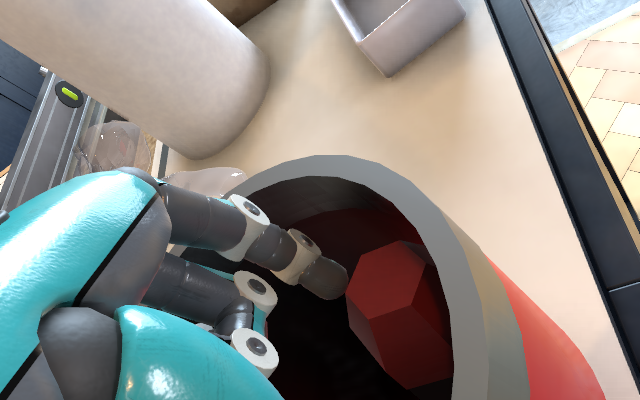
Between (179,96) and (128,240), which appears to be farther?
(179,96)

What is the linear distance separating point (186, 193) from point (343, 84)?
0.341 m

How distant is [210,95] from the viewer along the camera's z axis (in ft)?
1.482

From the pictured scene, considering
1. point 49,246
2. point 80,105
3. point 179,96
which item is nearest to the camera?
point 49,246

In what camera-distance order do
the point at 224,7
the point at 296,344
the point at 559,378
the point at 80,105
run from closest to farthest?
the point at 559,378
the point at 296,344
the point at 224,7
the point at 80,105

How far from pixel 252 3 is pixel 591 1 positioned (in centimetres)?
117.5

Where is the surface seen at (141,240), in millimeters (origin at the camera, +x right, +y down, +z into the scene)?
(-24, 5, 72)

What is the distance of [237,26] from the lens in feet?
1.907

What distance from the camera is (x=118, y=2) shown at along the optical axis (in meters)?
0.387

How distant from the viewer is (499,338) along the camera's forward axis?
7.9cm

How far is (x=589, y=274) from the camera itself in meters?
0.245

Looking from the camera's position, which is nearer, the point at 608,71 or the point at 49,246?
the point at 49,246

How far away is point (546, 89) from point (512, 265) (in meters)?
0.110

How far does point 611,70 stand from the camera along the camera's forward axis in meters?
1.268

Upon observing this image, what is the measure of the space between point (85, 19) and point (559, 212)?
0.334 m

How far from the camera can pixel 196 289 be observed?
0.101m

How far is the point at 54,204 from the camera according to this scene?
7.0 centimetres

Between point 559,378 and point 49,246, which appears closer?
point 49,246

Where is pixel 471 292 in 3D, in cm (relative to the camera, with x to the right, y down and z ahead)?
(2.2, 1.4, 7.9)

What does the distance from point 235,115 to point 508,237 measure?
27.5 cm

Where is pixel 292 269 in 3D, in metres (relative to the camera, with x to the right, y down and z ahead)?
(-0.006, 0.016, 0.121)

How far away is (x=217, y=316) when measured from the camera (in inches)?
4.09

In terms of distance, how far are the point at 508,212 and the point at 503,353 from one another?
0.716 ft
